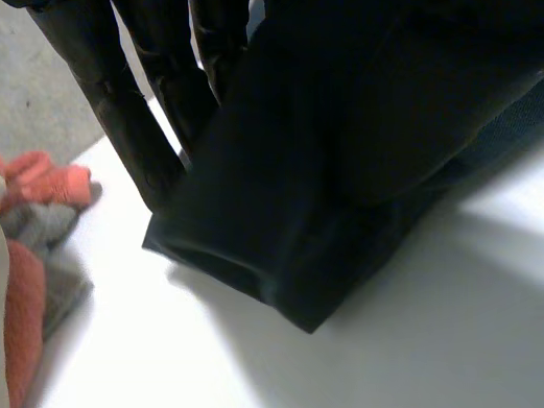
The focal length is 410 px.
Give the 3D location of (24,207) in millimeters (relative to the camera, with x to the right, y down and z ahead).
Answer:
(-186, 2, 308)

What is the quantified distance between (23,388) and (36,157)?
0.278 m

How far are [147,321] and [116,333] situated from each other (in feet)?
0.057

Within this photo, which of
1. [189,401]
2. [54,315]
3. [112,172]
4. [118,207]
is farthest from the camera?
[112,172]

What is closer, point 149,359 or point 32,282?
point 149,359

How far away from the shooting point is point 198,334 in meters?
0.159

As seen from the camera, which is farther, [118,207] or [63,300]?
[118,207]

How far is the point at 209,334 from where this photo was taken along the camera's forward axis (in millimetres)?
156

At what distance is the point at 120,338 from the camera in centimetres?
18.0

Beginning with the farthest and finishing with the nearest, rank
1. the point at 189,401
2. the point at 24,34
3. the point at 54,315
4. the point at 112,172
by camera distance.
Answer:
the point at 24,34
the point at 112,172
the point at 54,315
the point at 189,401

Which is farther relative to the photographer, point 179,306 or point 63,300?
point 63,300

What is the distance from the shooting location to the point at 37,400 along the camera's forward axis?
17.3 centimetres

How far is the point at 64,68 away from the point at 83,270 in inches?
18.52

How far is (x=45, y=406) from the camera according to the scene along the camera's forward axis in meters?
0.168

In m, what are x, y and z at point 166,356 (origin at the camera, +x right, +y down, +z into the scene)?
(-0.041, 0.059, 0.158)

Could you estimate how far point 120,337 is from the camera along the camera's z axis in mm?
181

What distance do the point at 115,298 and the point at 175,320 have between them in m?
0.053

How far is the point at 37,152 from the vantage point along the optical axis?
39.9cm

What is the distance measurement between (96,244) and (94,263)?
0.079 ft

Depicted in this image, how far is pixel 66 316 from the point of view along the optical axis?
0.708 feet

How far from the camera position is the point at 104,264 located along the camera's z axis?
0.244 meters

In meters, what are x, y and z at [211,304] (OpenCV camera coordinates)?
(-0.025, 0.041, 0.169)
